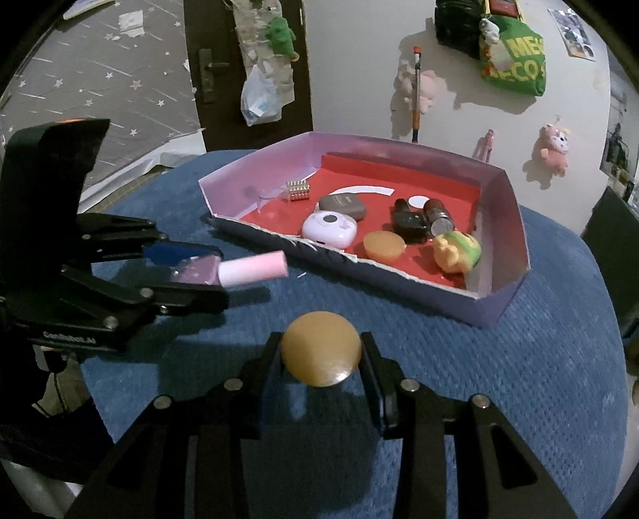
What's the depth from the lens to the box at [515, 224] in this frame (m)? Approximately 0.159 m.
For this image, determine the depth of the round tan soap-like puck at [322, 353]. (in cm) Around 10.7 cm.
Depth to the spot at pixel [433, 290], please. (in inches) That's 6.1 in.
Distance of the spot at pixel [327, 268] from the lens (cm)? The spot at pixel [327, 268] sits about 22.1 cm away.
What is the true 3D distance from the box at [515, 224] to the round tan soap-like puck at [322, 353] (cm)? It's about 19.5 cm.
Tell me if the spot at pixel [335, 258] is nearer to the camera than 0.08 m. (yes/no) No.
